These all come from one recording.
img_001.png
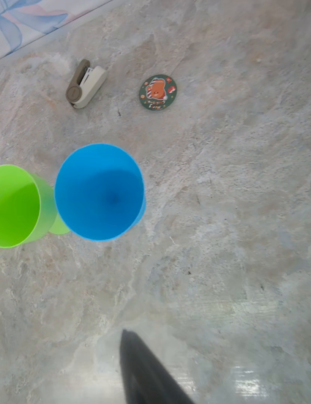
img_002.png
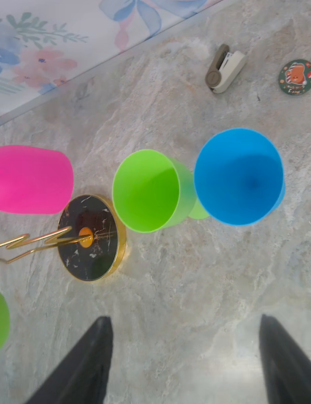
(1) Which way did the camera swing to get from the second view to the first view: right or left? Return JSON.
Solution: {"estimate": "right"}
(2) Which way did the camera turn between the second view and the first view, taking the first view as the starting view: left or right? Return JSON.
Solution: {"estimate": "left"}
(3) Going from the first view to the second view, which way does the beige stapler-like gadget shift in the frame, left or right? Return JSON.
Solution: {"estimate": "right"}
